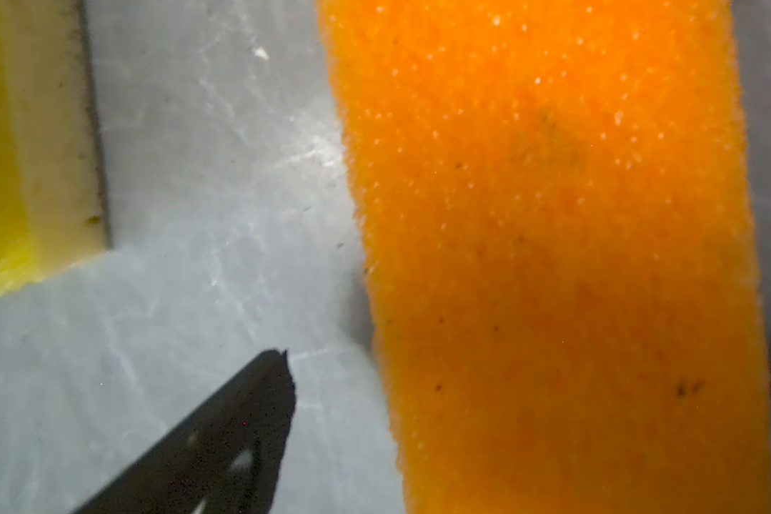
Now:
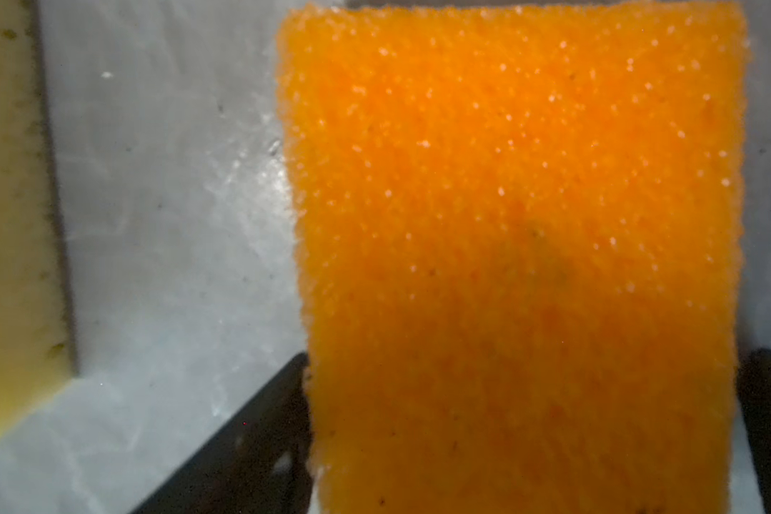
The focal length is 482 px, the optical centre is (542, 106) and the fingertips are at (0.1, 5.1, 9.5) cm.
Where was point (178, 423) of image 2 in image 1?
[186, 292]
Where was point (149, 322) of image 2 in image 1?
[161, 200]
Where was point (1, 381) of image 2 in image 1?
[47, 234]
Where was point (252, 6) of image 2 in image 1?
out of view
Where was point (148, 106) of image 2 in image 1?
[156, 14]
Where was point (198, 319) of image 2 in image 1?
[197, 198]
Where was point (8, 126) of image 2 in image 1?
[53, 30]
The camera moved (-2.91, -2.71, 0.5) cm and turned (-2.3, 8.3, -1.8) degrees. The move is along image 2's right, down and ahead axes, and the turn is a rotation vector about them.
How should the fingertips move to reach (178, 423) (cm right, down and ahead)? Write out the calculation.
In image 1: (186, 292)
Lens distortion: small
Without the rotation = (186, 292) rotated by (2.3, -8.3, 1.8) degrees = (65, 279)
Shift in y = 279 - 423 = -144 px
Pixels from centre = 279 - 106 = 173 px
Depth = (focal length * move down - pixels from centre * move ahead) / shift = (482 * (-2.71) - 173 * 0.5) / (-144) = (-1306.22 - 86.5) / (-144) = -1392.72 / (-144) = 9.7 cm
Right of the camera: about -7.4 cm
Down from the camera: about 6.0 cm
From the fingertips = (right, down, depth) - fingertips = (-7.4, 6.0, 9.7) - (0.1, 5.1, 9.5) = (-7.5, 0.9, 0.2) cm
Between the fingers? no
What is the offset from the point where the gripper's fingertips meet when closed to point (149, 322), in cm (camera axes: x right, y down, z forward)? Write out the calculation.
In image 1: (161, 200)
Lens distortion: small
Without the rotation = (161, 200) rotated by (2.3, -8.3, 1.8) degrees = (32, 177)
Shift in y = 177 - 322 = -145 px
Pixels from centre = 177 - 106 = 71 px
Depth = (focal length * move down - pixels from centre * move ahead) / shift = (482 * (-2.71) - 71 * 0.5) / (-145) = (-1306.22 - 35.5) / (-145) = -1341.72 / (-145) = 9.3 cm
Right of the camera: about -7.6 cm
Down from the camera: about 3.9 cm
From the fingertips = (right, down, depth) - fingertips = (-7.6, 3.9, 9.3) - (0.1, 5.1, 9.5) = (-7.7, -1.2, -0.2) cm
Between the fingers? no
